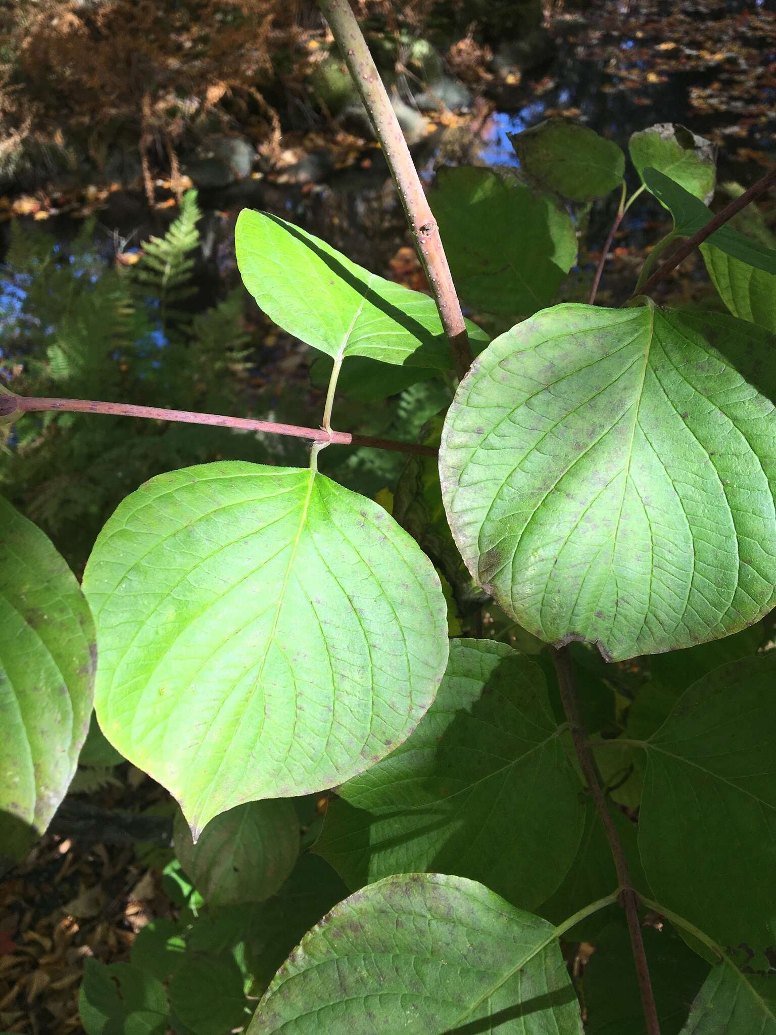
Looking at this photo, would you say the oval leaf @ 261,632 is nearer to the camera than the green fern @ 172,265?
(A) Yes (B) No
A

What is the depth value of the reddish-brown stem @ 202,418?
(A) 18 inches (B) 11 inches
B

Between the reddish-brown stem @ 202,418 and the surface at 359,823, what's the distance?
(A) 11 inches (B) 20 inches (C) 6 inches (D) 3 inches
C

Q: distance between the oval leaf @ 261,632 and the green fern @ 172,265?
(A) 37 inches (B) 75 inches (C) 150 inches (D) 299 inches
A

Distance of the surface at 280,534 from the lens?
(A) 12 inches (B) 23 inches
A

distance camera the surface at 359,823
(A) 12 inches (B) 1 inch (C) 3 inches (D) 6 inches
A

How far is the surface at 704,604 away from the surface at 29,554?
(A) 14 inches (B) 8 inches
B

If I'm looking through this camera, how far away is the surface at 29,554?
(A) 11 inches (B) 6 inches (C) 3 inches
A

